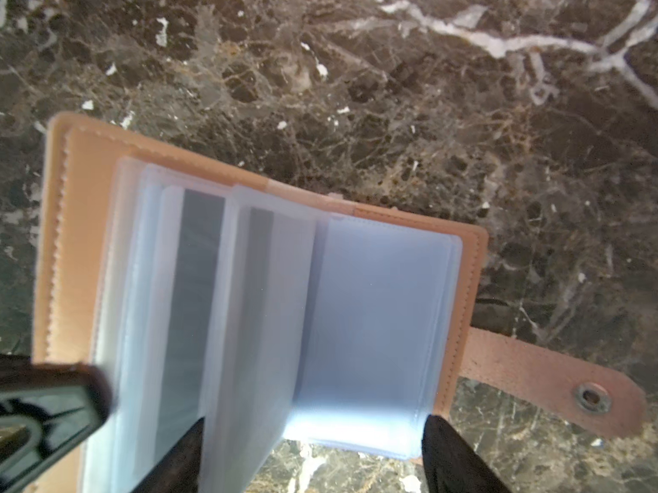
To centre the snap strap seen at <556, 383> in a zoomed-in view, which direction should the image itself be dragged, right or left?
Left
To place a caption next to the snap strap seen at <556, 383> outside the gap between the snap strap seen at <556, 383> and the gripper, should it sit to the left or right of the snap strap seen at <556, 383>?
Right
